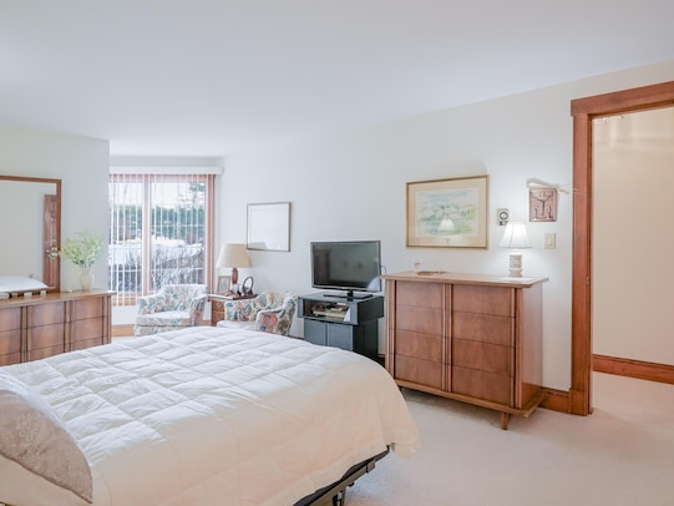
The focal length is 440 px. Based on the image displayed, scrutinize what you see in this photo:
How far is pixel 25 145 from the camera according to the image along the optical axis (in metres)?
4.34

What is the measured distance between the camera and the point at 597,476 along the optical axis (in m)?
2.57

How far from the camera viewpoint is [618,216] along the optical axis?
15.0 ft

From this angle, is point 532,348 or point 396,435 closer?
point 396,435

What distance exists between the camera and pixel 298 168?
5.33 metres

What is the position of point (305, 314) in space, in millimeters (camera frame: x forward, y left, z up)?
(4525, 324, -631)

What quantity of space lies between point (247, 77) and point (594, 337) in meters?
4.22

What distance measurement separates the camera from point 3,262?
4164 millimetres

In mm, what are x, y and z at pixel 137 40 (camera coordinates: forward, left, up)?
(2501, 1159, 1234)

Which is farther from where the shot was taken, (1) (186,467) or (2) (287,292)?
(2) (287,292)

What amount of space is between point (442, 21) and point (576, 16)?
27.2 inches

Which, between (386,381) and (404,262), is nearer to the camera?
(386,381)

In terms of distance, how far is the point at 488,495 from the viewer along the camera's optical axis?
235 cm

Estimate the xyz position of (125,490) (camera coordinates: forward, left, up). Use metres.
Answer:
(1.29, 0.63, -0.71)

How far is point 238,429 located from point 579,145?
3.15 meters

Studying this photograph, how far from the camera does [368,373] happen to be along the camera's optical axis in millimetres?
2314

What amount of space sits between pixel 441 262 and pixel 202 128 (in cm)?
282

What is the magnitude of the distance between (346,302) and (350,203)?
118 cm

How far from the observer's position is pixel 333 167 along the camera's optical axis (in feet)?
16.3

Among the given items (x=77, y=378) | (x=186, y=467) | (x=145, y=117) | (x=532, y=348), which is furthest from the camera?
(x=145, y=117)

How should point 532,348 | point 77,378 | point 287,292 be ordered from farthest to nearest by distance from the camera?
point 287,292, point 532,348, point 77,378

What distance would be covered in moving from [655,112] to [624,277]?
5.22 feet

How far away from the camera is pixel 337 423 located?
78.4 inches
